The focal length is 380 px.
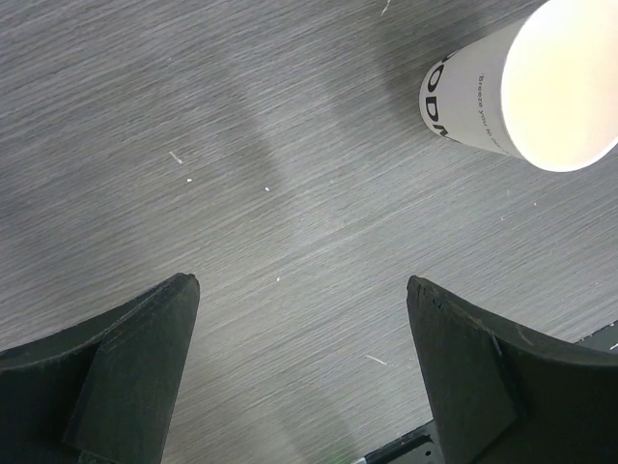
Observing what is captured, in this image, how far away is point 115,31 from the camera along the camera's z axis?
233mm

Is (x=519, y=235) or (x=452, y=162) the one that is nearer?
(x=452, y=162)

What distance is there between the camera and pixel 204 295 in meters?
0.294

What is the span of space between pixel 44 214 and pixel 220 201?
0.117 metres

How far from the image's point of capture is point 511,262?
13.78 inches

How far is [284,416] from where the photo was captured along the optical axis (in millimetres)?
343

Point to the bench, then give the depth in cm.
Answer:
(290, 145), 27.6 cm

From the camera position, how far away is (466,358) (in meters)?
0.094

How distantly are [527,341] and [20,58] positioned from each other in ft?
0.967

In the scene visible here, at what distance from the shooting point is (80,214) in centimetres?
25.8

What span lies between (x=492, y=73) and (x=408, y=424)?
0.332m

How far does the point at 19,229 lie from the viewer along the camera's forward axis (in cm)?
25.3

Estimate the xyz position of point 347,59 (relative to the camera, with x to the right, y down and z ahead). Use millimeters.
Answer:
(26, -124, 268)

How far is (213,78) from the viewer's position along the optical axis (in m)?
0.253

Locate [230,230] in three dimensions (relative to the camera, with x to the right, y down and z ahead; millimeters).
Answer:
(-60, -3, 284)

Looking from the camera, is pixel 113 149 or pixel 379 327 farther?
pixel 379 327

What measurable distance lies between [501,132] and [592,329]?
0.321 meters

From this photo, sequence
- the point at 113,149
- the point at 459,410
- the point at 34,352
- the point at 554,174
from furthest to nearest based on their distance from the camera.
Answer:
the point at 554,174 → the point at 113,149 → the point at 459,410 → the point at 34,352
